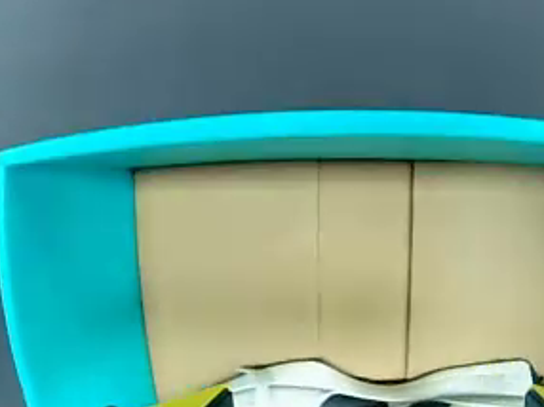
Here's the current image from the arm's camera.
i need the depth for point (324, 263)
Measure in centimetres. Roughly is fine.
27
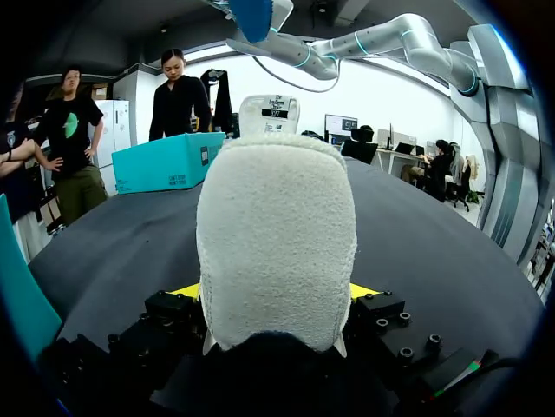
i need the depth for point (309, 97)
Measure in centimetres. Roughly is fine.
265
